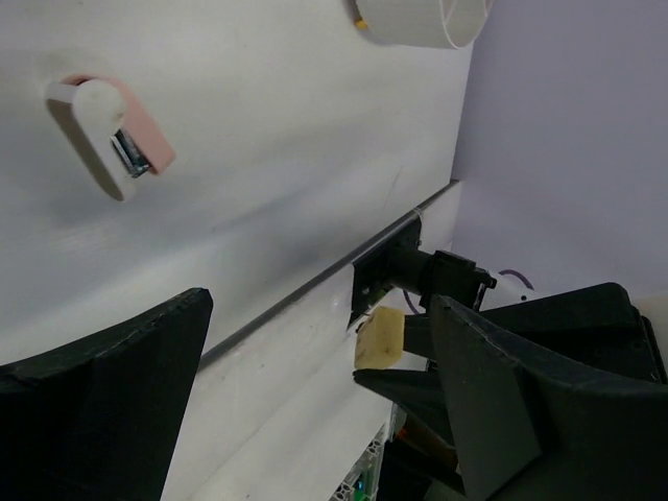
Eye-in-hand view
1. Depth to pixel column 120, row 311, please.
27.1 cm
2. I'm trying to figure out how much farther back pixel column 281, row 32 is than pixel column 85, row 196. Any idea?
8.2 cm
3. Length of the straight line joining pixel column 360, row 146 and pixel column 120, row 311?
30.2 cm
4. Estimate the distance from the camera to pixel column 161, row 106.
25.0 cm
5. Which one is closer to the lens, pixel column 360, row 146 or pixel column 371, row 449, in this image?
pixel column 360, row 146
